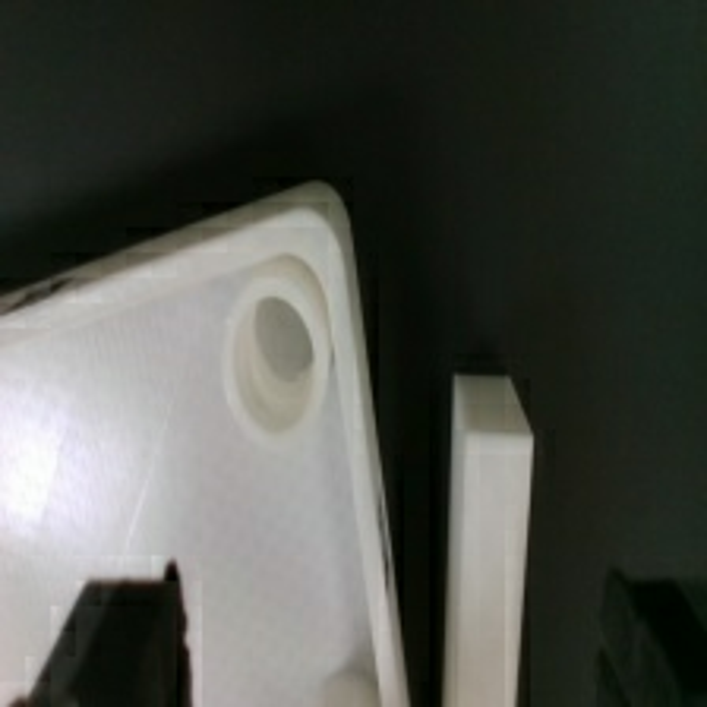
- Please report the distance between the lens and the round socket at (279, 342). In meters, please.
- 0.177 meters.
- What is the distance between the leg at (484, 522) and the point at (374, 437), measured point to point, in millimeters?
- 44 millimeters.
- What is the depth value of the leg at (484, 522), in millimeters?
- 162 millimeters.
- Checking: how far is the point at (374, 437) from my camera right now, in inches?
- 7.2 inches.
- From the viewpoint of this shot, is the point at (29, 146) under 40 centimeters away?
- Yes.
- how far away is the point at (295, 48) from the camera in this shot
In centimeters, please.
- 16.6 centimeters.
